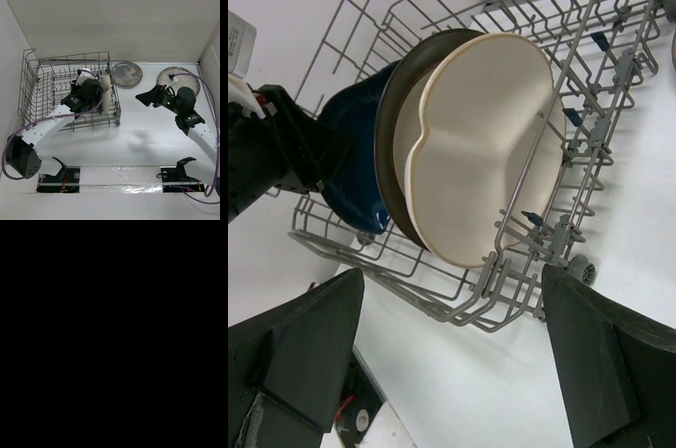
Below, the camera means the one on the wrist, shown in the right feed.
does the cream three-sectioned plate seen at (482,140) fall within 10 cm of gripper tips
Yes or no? no
